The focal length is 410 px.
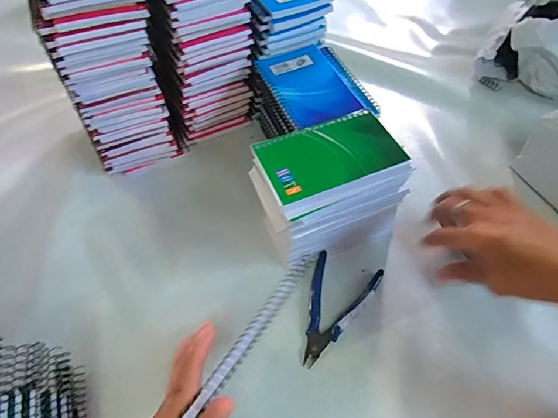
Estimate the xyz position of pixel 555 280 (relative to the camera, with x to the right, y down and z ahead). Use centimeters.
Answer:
(19.6, 5.0, 28.6)

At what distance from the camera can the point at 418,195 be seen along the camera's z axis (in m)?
0.509

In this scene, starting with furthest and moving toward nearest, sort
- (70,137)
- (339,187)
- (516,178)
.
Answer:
(70,137), (516,178), (339,187)

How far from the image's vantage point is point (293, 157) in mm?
382

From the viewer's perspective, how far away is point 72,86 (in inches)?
17.02

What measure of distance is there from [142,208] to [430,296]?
348mm

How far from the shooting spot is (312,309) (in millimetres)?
420

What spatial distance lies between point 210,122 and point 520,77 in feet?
1.553

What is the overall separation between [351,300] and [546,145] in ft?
0.936

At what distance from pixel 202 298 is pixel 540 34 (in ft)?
1.809

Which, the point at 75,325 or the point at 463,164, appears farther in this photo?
the point at 463,164

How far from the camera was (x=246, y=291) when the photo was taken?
44.5 cm

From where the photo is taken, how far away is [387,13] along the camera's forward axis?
871 millimetres

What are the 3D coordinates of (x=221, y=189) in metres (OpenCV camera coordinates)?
(-0.072, -0.025, 0.520)

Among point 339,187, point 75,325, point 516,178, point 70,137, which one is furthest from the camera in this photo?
point 70,137

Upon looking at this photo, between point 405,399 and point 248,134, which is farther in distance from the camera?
point 248,134

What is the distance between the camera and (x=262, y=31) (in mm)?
470

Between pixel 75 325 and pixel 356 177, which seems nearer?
pixel 356 177

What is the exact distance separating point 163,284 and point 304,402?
0.619 feet

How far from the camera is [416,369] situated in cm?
39.0

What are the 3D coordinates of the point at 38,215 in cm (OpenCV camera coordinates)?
(-29.8, 0.7, 51.9)

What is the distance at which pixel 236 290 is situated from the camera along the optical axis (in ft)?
1.460

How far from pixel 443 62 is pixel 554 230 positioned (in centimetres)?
44.5
